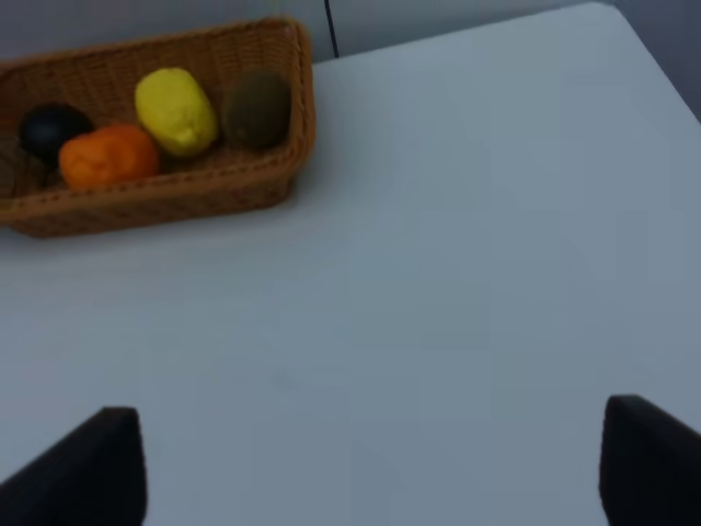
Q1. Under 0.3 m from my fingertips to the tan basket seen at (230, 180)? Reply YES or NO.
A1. NO

